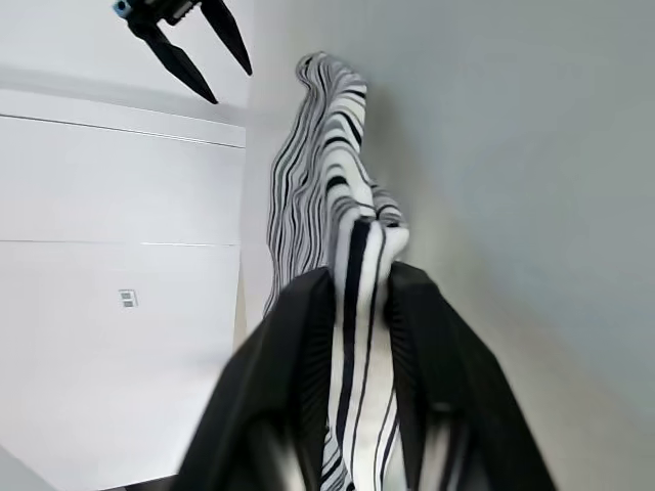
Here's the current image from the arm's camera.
Say which is nearer to the lens: pixel (x=622, y=88) or pixel (x=328, y=178). Tell me briefly. Looks like pixel (x=622, y=88).
Say which is nearer to the lens: pixel (x=385, y=463) or pixel (x=610, y=189). Tell me briefly. Looks like pixel (x=610, y=189).
Where along the depth axis is pixel (x=345, y=211), counting from the camera, in millimetres? Tell me briefly. Close to 85 mm.
What's the camera depth reading for pixel (x=626, y=26), in millimetres? Answer in a sentence. It's about 69 mm away.
Length of the straight line joining pixel (x=610, y=189) and pixel (x=325, y=175), in millimetres? Tell me briefly. approx 77 mm
How far does pixel (x=325, y=175) lie from the point of view of this shot, in millimetres? Answer in a sentence. I'd say 105 mm.
